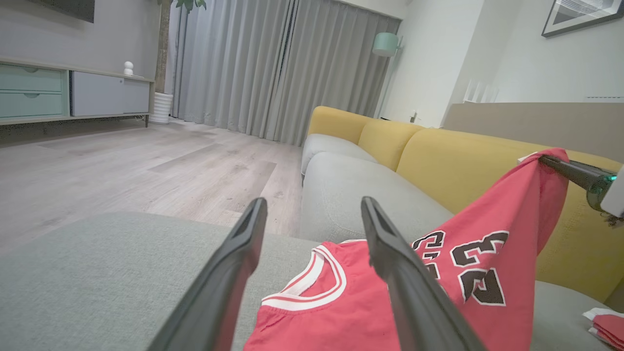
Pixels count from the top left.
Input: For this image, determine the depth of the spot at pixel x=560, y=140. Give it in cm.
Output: Depth: 91.7 centimeters.
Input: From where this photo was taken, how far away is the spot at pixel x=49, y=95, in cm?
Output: Somewhere near 141.1 centimeters.
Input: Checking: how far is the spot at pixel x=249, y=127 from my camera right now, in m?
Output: I'd say 3.539 meters.
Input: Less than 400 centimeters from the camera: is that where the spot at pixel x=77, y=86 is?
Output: Yes.
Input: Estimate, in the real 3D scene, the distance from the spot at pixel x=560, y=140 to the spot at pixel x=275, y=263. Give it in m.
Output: About 1.241 meters.
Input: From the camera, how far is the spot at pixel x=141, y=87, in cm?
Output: Roughly 222.5 centimeters.
